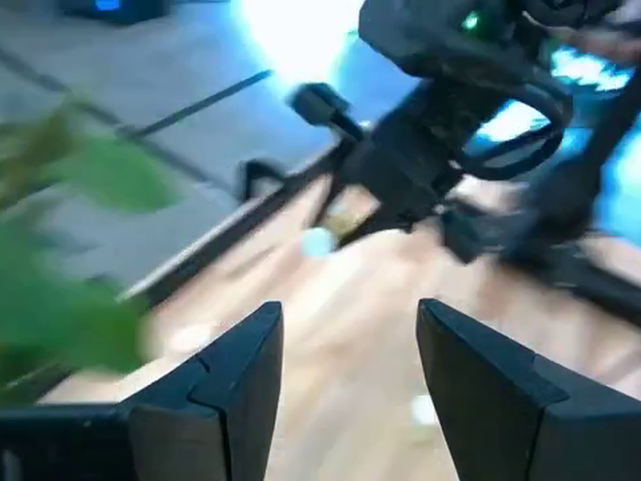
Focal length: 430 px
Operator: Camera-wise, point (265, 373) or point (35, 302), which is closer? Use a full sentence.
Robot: When point (265, 373) and point (35, 302) are compared by distance to the camera, the closer is point (265, 373).
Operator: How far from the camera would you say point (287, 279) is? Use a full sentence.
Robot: From where the picture was taken, point (287, 279) is about 594 mm away.
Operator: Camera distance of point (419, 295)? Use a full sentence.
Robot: Point (419, 295) lies at roughly 602 mm from the camera.
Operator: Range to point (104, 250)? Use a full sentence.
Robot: Measured from the camera, point (104, 250) is 1666 mm away.
